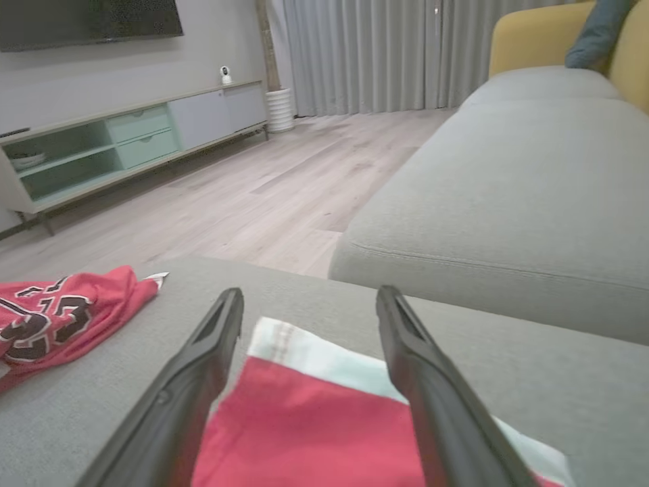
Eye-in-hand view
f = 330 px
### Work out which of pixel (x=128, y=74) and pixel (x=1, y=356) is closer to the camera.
pixel (x=1, y=356)

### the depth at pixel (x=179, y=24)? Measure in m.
about 2.51 meters

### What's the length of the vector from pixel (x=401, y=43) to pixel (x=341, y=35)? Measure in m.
about 0.61 meters

